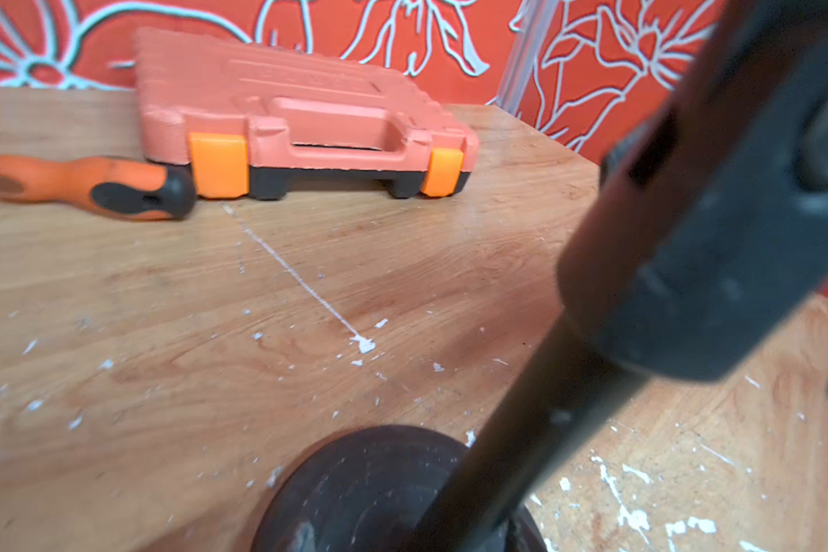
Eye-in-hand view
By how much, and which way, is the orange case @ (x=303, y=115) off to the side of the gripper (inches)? Left: 3.2 in.
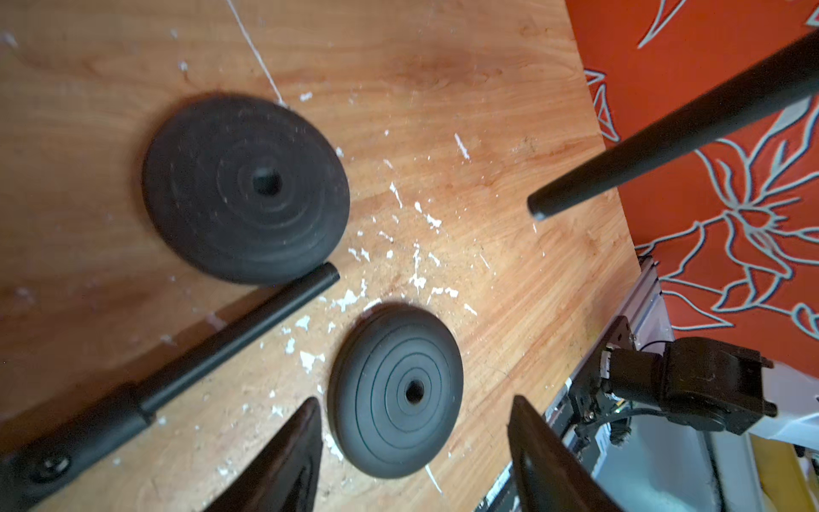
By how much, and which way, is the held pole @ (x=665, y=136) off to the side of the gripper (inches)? Right: 3.9 in.
